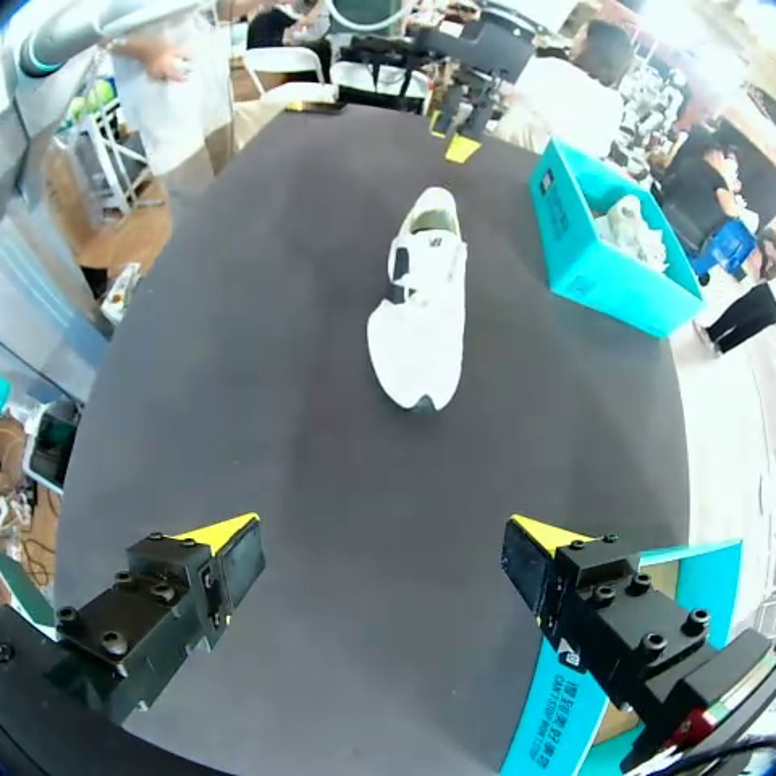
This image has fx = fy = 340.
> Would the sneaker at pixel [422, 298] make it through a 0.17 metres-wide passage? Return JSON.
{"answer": true}
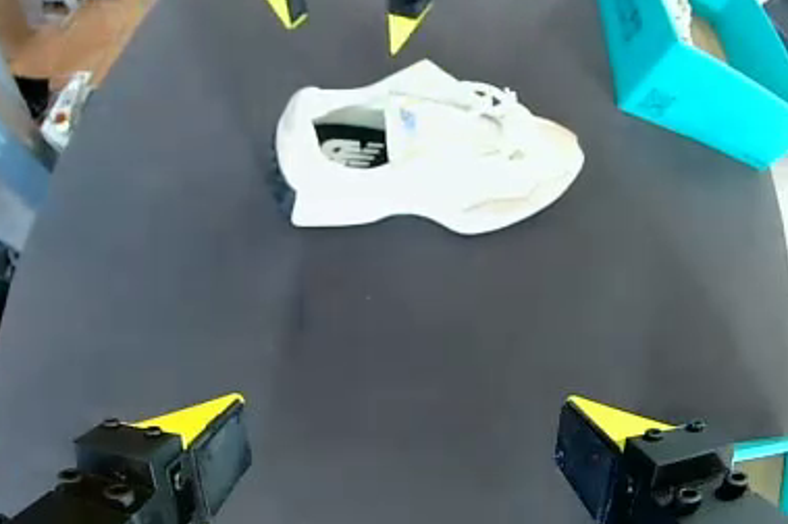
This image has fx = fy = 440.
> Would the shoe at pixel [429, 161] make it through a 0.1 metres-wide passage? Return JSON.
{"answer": false}
